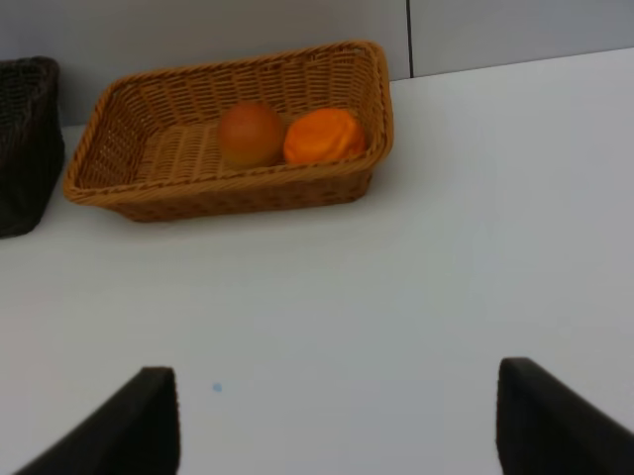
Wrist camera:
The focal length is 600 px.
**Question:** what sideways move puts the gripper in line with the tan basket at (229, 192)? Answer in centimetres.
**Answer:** 7.8 cm to the left

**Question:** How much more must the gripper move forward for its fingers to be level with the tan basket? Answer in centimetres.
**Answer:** 38.9 cm

